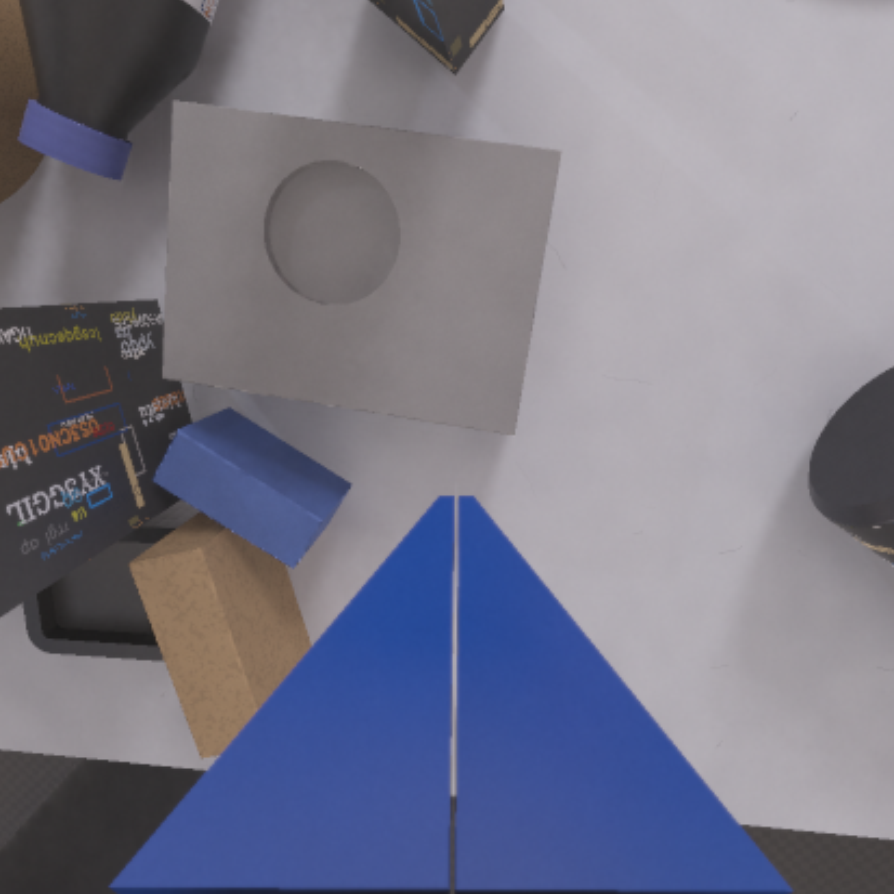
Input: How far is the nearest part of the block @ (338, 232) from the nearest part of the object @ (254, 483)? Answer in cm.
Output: approx. 1.8cm
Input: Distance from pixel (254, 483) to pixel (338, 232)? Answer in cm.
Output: approx. 8.9cm
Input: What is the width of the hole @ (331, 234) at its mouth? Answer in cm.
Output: approx. 4.3cm
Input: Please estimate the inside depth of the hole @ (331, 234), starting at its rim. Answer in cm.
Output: approx. 0.5cm
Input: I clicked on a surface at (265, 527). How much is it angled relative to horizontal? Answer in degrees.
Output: approx. 0 degrees
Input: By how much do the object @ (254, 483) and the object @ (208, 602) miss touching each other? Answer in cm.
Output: approx. 0.3cm
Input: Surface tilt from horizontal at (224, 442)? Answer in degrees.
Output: approx. 89 degrees
